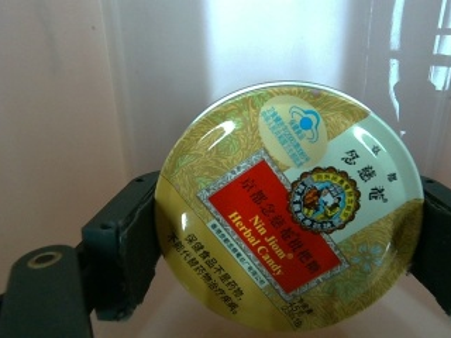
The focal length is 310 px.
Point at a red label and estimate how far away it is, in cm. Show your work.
Pixel: (295, 254)
Edge pixels: (236, 179), (311, 279)
Size in pixels = √((311 − 236)² + (279 − 179)²) = 125 px
Real size ≈ 3.0 cm
Depth = focal length × real size / size in pixels = 310 × 3.0 / 125 = 7.4 cm
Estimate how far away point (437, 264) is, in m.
0.068
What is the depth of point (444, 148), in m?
0.136
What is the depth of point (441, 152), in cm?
13.7
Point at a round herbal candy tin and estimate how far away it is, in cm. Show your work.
Pixel: (288, 195)
Edge pixels: (190, 125), (385, 290)
Size in pixels = √((385 − 190)² + (290 − 125)²) = 255 px
Real size ≈ 6.0 cm
Depth = focal length × real size / size in pixels = 310 × 6.0 / 255 = 7.3 cm
